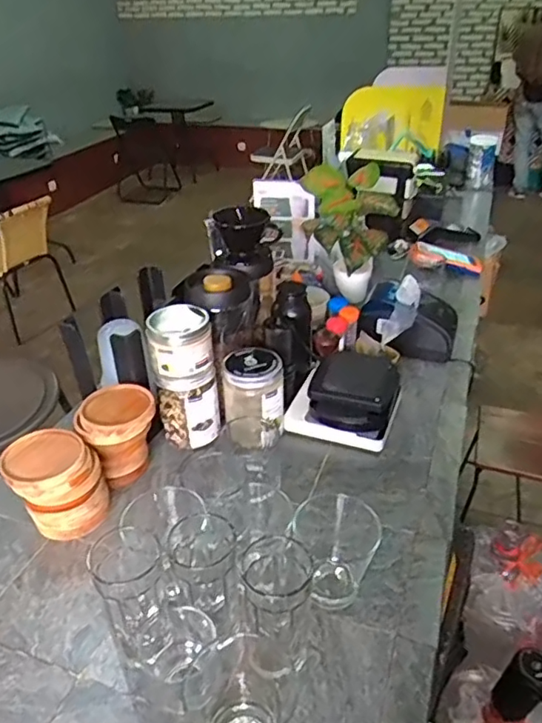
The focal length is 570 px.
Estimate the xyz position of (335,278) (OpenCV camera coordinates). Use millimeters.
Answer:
(152, -198, 1345)

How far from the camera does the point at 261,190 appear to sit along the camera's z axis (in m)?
1.451

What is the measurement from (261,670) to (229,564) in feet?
0.368

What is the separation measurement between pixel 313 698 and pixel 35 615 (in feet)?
1.071

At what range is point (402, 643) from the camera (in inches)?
23.84

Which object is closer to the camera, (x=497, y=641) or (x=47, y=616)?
(x=47, y=616)

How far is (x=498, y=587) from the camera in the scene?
131.7 cm

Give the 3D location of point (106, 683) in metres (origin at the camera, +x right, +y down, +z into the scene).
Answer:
(-0.167, 0.326, 0.572)

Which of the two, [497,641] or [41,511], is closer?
[41,511]

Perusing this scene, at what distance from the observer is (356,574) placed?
669 mm

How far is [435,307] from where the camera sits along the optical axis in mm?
1120

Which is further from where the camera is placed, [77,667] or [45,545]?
[45,545]

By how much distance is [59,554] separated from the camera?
722mm

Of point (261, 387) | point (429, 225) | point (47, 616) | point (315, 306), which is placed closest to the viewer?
point (47, 616)

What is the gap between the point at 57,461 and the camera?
2.385 feet

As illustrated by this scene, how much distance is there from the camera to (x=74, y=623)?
2.084ft

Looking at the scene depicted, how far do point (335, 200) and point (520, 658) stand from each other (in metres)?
0.882

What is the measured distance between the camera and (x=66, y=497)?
706 millimetres

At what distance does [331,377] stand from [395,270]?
0.771m

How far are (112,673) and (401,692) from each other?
29.4 cm

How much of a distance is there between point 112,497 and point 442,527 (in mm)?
454

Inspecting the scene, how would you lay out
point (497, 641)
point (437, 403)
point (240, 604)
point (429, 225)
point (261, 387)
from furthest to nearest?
point (429, 225), point (497, 641), point (437, 403), point (261, 387), point (240, 604)

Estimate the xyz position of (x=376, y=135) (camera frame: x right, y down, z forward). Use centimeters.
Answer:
(43.4, -93.0, 232.6)
